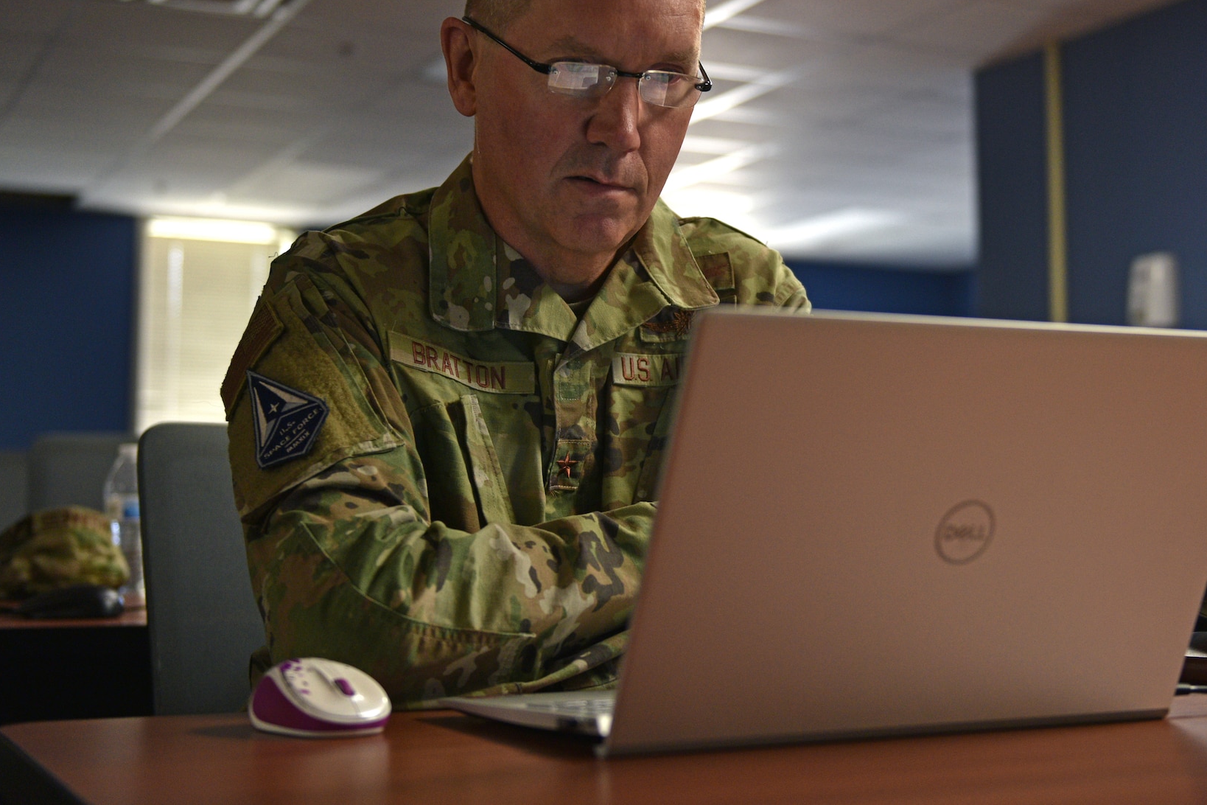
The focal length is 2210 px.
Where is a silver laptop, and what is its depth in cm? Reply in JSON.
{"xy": [920, 531], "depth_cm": 124.1}
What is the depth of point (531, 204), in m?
1.809
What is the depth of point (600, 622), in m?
1.520
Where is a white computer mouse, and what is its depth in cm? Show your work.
Position in the image: (317, 701)
Opposite edges: (250, 697), (391, 704)
Apparent span = sqrt((391 - 250)^2 + (704 - 697)^2) = 141 px
True span: about 8.4 cm
Distance from the camera = focal length * true span / apparent span = 2210 * 8.4 / 141 = 131.7 cm
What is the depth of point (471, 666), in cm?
148.4
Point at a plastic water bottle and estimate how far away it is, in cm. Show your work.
Position in the image: (126, 520)
Opposite edges: (120, 446), (135, 607)
Apparent span = sqrt((135 - 120)^2 + (607 - 446)^2) = 162 px
True span: about 21.6 cm
Distance from the camera = focal length * true span / apparent span = 2210 * 21.6 / 162 = 294.7 cm
